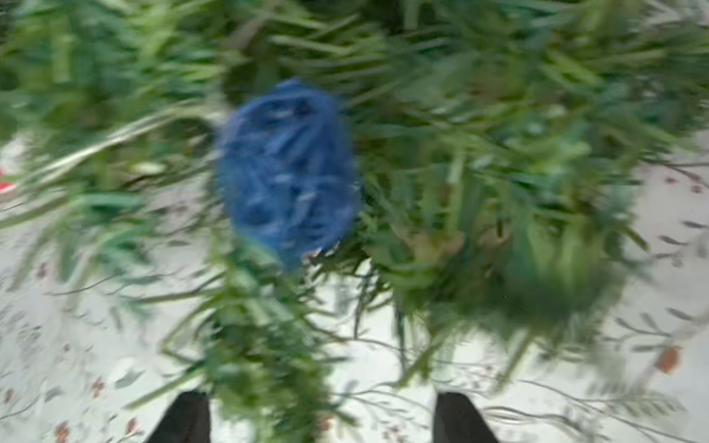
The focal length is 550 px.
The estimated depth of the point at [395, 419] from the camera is 311 mm.
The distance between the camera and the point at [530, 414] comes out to 277 mm.
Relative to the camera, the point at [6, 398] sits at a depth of 506 mm.
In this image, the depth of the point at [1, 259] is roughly 597 mm.
